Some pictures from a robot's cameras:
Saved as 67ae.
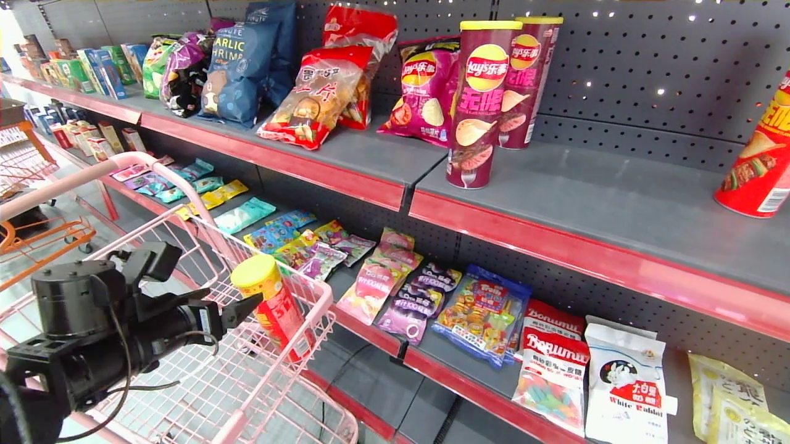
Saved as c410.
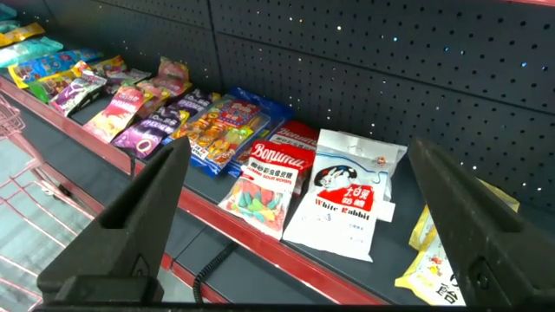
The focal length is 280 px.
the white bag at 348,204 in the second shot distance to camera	46 cm.
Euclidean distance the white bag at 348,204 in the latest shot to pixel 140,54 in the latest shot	78 cm.
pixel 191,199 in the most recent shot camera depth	54 cm.
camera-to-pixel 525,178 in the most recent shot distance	48 cm.
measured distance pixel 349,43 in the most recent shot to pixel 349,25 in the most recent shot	3 cm.
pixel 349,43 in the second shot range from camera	50 cm.
